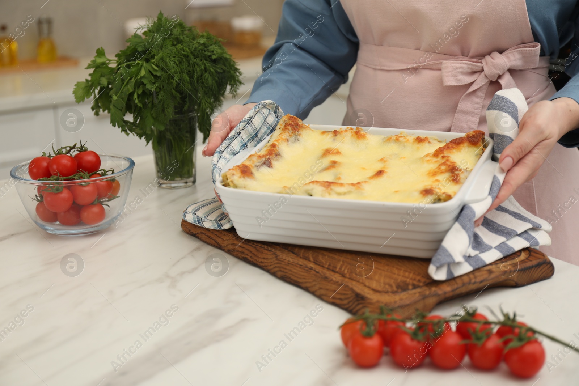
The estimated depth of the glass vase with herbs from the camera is 46.9 in.
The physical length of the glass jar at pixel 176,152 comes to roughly 4.6 in.
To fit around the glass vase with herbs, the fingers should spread 10.3 in.
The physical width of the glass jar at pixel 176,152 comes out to 2.7 in.
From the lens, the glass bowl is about 43.9 in away.
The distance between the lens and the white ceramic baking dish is 38.4 in.
